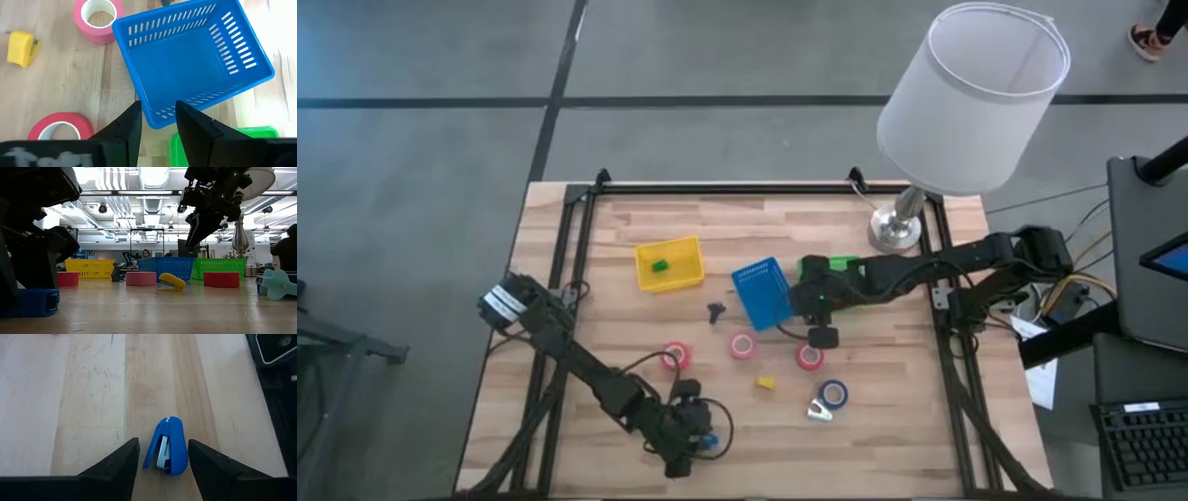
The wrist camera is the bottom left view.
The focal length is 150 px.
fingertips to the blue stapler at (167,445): 0.004 meters
